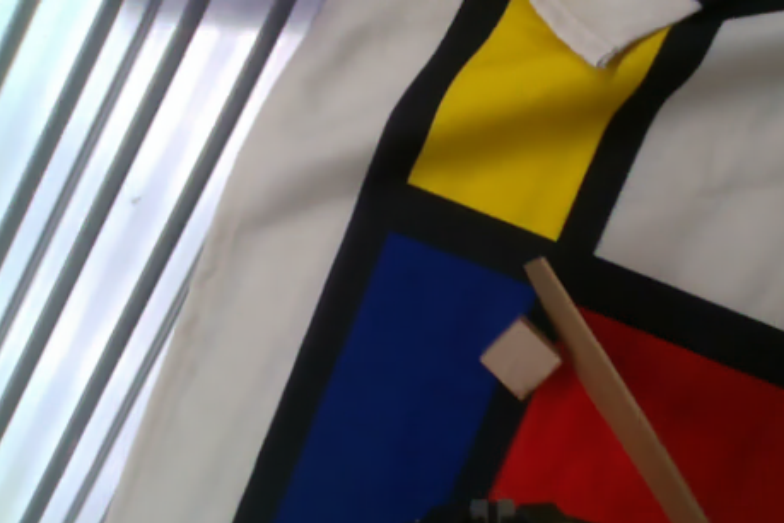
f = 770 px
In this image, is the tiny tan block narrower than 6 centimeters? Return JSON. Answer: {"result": true}
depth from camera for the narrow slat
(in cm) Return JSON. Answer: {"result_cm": 33.5}
